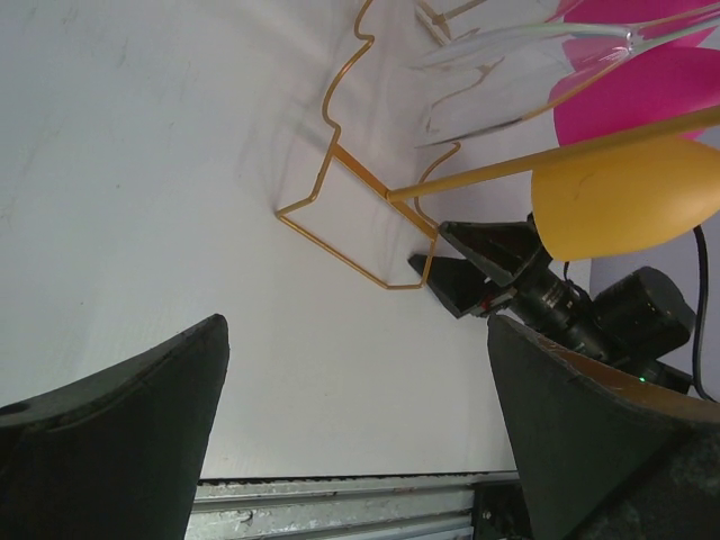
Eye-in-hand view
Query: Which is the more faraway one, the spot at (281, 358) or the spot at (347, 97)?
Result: spot at (347, 97)
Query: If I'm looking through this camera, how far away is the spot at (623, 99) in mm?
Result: 308
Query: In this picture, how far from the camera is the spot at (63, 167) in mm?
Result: 260
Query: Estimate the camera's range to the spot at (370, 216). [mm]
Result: 441
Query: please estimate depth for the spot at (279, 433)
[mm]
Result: 358
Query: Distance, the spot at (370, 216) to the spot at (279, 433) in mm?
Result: 219
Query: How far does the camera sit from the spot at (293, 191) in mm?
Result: 376
